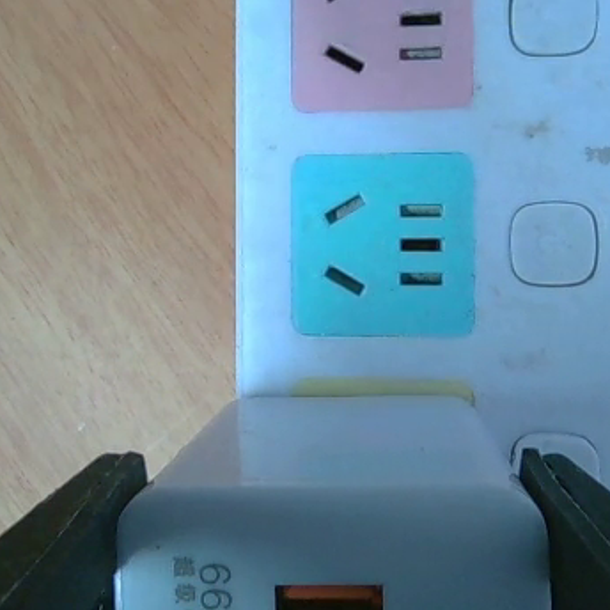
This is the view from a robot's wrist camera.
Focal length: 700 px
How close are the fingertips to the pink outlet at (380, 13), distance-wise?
3.3 inches
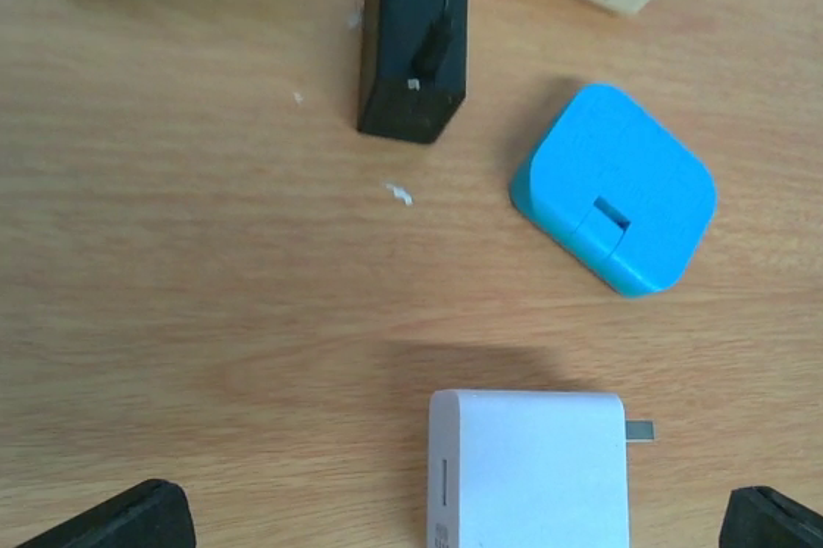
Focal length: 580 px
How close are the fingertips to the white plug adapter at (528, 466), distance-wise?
2.3 inches
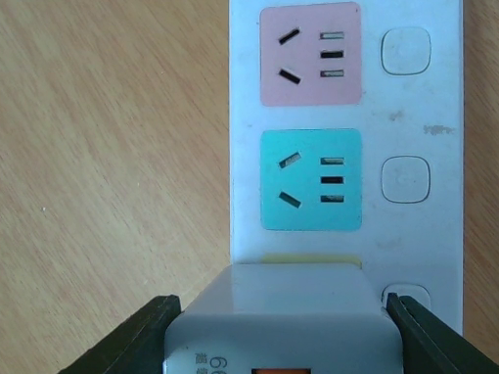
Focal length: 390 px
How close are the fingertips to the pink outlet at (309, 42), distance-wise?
3.3 inches
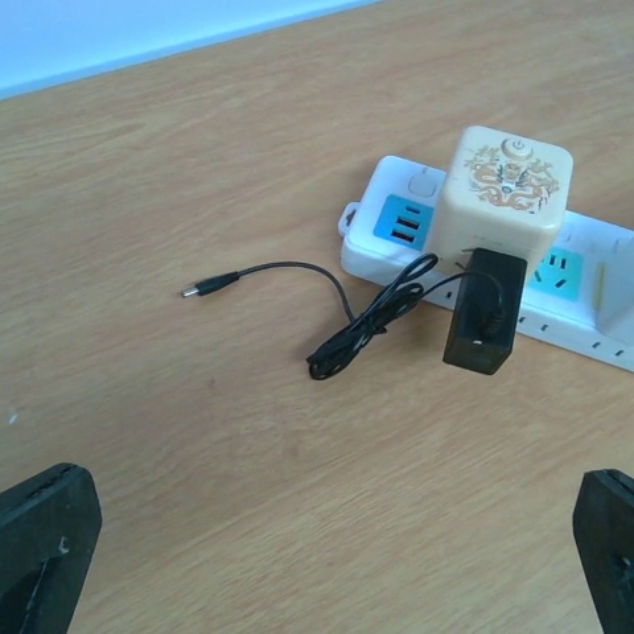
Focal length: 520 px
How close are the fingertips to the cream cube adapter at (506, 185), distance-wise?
7.4 inches
